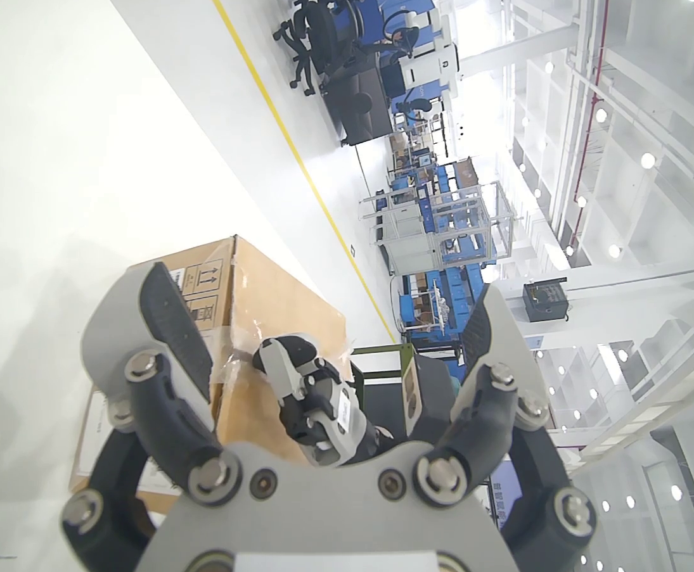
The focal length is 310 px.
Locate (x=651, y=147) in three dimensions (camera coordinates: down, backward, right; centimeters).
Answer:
(-193.2, -401.0, 428.0)

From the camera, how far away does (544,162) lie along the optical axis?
18.984 ft

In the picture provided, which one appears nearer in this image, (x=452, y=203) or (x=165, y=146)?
(x=165, y=146)

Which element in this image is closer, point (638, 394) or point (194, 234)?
point (194, 234)

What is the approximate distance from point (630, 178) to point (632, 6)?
2323 millimetres

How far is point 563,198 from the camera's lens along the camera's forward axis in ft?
18.198

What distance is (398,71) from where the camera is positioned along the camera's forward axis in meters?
3.067

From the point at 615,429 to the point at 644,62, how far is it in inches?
213.83

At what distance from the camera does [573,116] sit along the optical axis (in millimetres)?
4698

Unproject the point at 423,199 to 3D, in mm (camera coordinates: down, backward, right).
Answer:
(-1095, -3813, 968)

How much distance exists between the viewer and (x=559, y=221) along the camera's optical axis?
5753 mm

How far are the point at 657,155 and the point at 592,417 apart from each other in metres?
4.558

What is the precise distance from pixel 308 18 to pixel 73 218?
2909 millimetres

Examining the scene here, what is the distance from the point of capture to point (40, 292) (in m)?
0.259

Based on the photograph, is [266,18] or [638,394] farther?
[638,394]

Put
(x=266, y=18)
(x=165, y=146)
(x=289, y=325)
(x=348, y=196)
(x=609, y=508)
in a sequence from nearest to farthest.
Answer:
(x=289, y=325), (x=165, y=146), (x=266, y=18), (x=348, y=196), (x=609, y=508)

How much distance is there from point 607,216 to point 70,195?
6.549 m

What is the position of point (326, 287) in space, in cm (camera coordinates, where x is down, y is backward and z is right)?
(0.9, -259.4, -17.8)

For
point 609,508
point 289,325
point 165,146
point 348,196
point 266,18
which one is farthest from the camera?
point 609,508

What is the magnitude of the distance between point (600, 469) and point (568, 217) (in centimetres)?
481.2

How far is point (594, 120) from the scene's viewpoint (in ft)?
15.113

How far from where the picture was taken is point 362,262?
12.197 feet

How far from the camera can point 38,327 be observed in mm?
255
